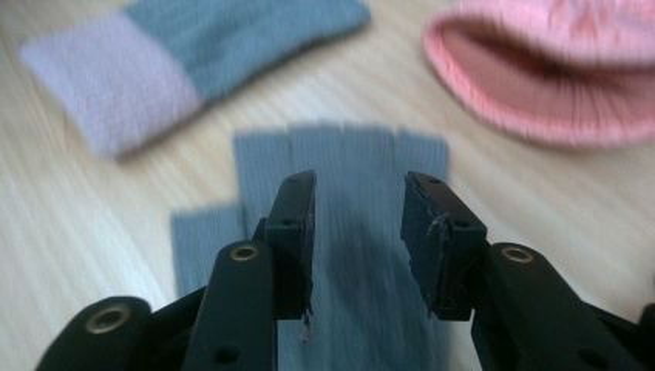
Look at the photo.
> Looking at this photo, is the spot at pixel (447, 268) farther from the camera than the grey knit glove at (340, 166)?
no
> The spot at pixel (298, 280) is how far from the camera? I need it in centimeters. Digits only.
7.4
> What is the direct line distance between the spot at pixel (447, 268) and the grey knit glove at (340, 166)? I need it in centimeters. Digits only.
7.7
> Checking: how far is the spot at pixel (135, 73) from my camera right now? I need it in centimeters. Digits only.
15.3
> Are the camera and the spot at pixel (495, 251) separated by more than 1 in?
yes
